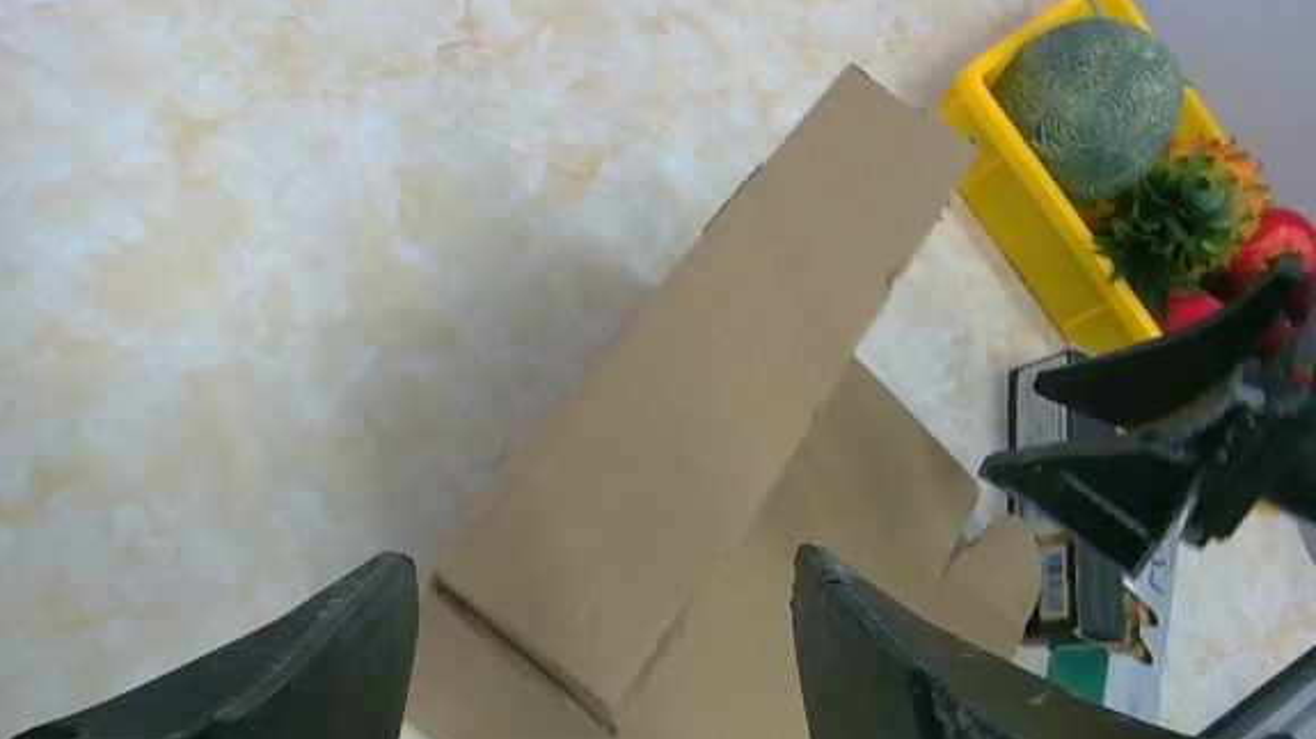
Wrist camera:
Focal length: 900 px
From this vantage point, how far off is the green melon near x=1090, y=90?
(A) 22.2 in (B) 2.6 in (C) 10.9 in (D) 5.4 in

A

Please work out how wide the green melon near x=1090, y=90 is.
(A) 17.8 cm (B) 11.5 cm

B

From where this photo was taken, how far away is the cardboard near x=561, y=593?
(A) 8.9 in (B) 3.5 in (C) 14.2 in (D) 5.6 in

A

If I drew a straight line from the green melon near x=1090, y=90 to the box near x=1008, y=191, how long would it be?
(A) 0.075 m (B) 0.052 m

A

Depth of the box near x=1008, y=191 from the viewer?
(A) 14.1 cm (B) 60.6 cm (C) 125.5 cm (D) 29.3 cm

B

